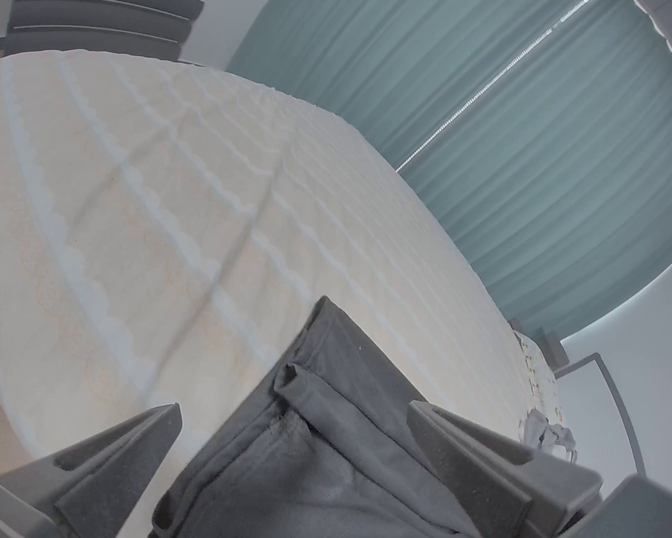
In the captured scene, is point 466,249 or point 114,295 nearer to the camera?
point 114,295

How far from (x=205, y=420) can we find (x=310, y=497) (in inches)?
3.08

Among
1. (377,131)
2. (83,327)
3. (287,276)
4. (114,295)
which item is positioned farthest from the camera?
(377,131)

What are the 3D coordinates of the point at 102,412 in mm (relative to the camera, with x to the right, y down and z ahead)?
(-110, 69, 73)

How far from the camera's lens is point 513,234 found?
1.445 meters

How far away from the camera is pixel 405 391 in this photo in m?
0.234

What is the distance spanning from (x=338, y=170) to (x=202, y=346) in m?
0.482

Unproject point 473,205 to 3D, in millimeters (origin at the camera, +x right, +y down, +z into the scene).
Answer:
(879, -405, 1484)

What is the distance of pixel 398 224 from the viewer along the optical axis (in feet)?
1.981

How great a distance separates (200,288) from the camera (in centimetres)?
15.1

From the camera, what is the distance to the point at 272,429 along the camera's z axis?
0.397 ft

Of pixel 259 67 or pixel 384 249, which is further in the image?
pixel 259 67

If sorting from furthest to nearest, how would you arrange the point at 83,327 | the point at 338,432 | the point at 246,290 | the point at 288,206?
1. the point at 288,206
2. the point at 246,290
3. the point at 338,432
4. the point at 83,327

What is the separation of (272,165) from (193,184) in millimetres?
142

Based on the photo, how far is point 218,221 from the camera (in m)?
0.196

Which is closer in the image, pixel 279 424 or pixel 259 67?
pixel 279 424

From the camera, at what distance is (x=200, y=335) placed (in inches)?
5.34

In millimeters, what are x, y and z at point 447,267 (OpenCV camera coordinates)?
(351, -8, 759)

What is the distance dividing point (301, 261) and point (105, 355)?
0.622ft

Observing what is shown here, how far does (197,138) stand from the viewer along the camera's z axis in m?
0.244

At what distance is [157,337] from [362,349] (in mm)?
165

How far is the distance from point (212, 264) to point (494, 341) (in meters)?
0.897

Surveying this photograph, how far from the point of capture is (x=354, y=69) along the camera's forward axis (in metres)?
1.399
